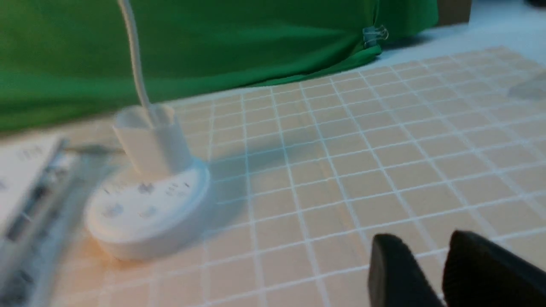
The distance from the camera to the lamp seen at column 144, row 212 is 37.1cm.
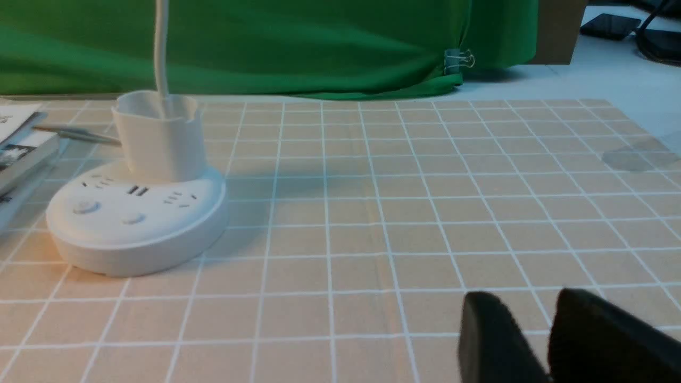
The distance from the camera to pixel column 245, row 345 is 30.1cm.
